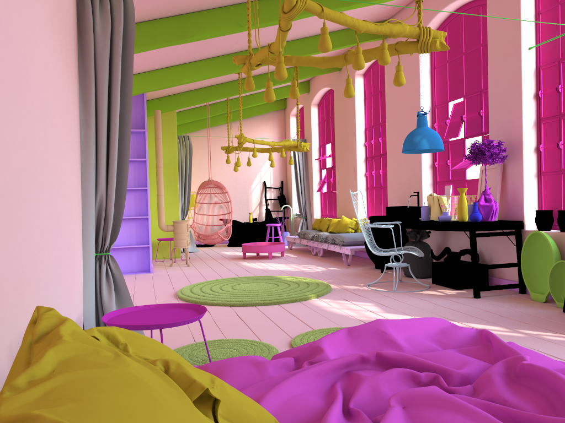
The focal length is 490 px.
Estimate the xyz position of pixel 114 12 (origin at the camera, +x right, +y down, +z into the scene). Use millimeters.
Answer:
(-1203, -1468, 3503)

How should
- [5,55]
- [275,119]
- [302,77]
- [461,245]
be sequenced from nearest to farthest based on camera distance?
[5,55]
[461,245]
[302,77]
[275,119]

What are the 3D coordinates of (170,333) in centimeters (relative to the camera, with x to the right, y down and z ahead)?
(-95, 99, 415)

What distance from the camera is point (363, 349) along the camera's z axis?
2.26 metres

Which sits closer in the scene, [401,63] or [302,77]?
[401,63]

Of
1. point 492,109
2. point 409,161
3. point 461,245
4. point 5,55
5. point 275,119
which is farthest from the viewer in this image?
point 275,119

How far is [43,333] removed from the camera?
43.9 inches

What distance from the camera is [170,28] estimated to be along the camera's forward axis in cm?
528

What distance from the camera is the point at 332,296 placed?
18.3 feet

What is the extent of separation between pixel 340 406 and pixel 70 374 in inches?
39.5

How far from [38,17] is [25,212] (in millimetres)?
922

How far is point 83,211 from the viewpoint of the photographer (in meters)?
3.35

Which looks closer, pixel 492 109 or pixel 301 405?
pixel 301 405

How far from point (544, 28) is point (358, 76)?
453 cm

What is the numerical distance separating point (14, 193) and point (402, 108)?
7.10 m

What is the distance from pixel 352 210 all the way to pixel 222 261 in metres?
2.79

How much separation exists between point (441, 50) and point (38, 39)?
3042 millimetres

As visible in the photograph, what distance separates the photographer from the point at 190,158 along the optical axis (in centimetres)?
1168

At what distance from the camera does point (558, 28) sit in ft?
17.0

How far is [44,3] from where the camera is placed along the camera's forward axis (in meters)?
2.26

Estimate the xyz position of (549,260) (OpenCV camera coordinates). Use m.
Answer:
(2.78, 0.46, 5.09)

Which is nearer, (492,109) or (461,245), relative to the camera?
(492,109)

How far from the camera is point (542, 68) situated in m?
5.39
